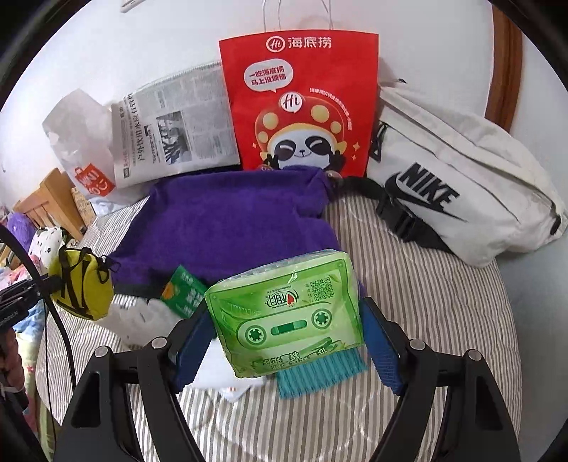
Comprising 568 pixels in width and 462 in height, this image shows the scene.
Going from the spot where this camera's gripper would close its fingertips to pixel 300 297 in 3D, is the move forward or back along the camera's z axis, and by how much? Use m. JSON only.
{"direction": "back", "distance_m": 0.032}

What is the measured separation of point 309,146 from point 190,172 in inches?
9.43

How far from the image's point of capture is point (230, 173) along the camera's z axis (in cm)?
37.5

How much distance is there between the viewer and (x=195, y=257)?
30.4 centimetres

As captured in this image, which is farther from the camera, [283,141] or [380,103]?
[283,141]

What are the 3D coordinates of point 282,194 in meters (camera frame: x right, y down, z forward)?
(-0.010, -0.080, 0.367)

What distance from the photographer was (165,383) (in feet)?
0.16

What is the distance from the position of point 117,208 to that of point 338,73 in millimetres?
545

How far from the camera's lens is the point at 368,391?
0.586ft

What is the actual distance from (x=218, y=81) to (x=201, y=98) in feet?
0.14

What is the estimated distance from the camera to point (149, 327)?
0.23m

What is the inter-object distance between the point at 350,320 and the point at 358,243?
0.726ft

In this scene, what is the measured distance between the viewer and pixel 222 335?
96 millimetres

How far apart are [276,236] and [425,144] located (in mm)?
261

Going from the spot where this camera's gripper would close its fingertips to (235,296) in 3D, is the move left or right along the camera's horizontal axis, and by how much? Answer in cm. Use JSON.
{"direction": "left", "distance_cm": 2.6}

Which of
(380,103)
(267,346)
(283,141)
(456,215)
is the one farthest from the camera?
(283,141)

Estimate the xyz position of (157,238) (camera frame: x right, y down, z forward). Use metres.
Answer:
(-0.230, -0.004, 0.334)

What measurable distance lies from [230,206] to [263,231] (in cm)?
8.9

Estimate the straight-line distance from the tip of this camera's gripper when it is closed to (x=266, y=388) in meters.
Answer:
0.14

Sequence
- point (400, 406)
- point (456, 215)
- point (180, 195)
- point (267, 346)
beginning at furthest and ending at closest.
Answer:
point (180, 195) > point (456, 215) > point (267, 346) > point (400, 406)

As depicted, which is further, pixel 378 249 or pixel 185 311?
pixel 378 249

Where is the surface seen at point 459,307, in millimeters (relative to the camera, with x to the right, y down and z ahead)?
(231, 90, 219)

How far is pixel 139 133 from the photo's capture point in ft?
1.06

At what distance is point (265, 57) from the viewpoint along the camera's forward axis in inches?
9.06

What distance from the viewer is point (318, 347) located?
0.310 ft

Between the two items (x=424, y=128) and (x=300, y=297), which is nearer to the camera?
(x=300, y=297)

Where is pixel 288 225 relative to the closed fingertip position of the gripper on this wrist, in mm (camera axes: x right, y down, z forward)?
(-1, -59, 195)
